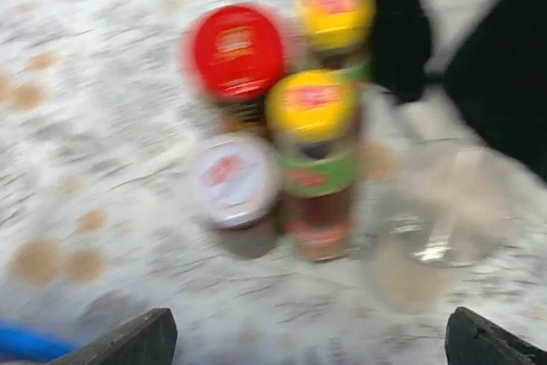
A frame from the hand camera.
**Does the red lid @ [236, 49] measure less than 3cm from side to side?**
No.

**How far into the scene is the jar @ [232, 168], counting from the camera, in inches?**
Maybe 13.0in.

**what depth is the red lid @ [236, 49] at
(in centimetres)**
30.9cm or so.

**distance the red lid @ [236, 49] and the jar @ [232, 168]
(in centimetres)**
They're about 7.2cm apart.

